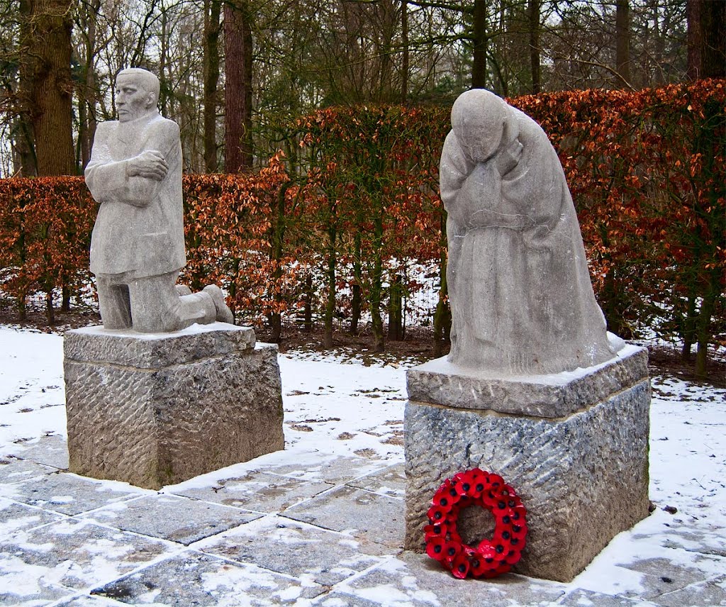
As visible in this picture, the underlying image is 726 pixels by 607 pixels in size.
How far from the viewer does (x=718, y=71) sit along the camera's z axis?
30.9ft

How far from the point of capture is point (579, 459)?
3.47 m

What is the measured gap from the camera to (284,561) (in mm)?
3691

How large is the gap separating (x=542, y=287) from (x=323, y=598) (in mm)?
1619

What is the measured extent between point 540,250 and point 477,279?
306 mm

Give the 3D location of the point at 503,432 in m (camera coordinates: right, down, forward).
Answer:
(0.60, 0.55, 3.49)

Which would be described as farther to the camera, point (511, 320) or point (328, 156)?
point (328, 156)

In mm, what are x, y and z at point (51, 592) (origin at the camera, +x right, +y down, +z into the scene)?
(-1289, 1195, 3379)

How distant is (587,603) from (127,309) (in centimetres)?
330

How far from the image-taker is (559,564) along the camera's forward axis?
3424 millimetres

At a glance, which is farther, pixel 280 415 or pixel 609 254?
pixel 609 254

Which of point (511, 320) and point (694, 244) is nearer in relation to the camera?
point (511, 320)

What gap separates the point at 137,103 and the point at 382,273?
14.8 feet

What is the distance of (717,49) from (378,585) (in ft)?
26.7

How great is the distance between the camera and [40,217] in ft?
37.9

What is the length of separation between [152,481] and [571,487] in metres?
2.56

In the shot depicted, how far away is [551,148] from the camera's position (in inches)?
143

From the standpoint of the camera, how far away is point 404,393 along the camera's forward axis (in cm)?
757

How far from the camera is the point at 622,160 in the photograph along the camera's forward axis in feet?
25.3

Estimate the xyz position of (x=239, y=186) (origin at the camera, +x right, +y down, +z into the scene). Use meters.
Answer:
(-1.46, -1.38, 9.62)

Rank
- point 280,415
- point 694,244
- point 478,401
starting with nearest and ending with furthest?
1. point 478,401
2. point 280,415
3. point 694,244

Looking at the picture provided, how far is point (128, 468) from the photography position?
4945mm

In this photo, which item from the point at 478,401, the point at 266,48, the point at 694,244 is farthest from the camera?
the point at 266,48
